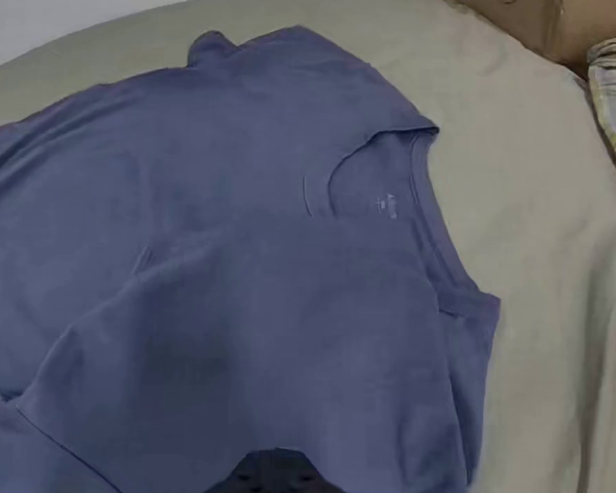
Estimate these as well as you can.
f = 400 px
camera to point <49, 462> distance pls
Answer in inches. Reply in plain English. Somewhere near 5.8 inches.
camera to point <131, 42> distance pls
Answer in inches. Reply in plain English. Somewhere near 25.0 inches.
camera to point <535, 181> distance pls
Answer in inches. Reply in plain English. Somewhere near 11.4 inches.
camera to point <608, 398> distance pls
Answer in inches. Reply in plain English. Somewhere near 6.4 inches.
